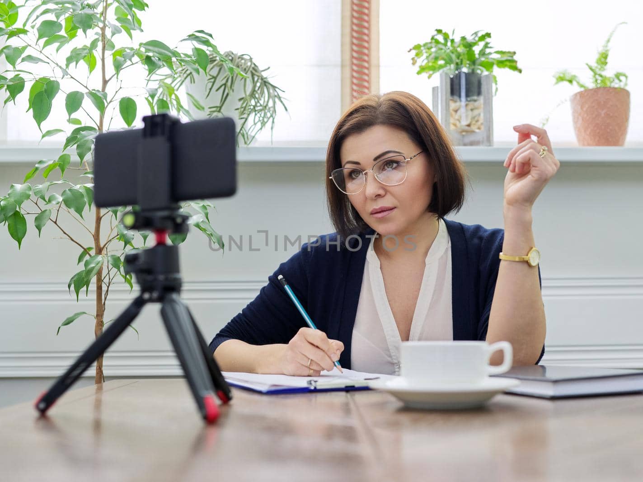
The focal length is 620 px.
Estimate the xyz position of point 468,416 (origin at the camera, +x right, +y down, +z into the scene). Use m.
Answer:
(0.14, 0.16, 0.58)

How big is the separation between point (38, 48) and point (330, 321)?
1296 millimetres

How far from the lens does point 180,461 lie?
41 cm

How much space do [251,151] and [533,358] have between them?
39.5 inches

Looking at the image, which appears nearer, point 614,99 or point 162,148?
point 162,148

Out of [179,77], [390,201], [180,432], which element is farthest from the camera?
[179,77]

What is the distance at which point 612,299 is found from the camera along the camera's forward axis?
6.17 feet

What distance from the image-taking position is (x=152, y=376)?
6.04 ft

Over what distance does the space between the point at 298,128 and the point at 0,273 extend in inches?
40.0

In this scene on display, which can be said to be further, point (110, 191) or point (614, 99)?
point (614, 99)

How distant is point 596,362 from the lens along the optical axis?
73.3 inches

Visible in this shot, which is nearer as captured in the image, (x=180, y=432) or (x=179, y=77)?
(x=180, y=432)

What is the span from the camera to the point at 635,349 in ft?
6.12

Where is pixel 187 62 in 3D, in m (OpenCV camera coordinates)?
(-0.32, -0.43, 1.46)

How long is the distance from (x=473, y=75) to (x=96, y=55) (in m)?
1.17

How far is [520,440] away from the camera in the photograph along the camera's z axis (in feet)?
1.54

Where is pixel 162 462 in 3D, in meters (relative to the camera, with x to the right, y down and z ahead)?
(-0.11, 0.15, 0.41)

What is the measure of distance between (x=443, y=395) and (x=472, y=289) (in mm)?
815

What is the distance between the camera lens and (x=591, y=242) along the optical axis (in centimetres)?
192

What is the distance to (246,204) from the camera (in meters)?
1.88

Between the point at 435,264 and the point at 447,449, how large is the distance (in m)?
1.01

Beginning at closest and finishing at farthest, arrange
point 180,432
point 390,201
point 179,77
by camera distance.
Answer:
point 180,432 < point 390,201 < point 179,77

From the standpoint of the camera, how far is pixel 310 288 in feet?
4.97
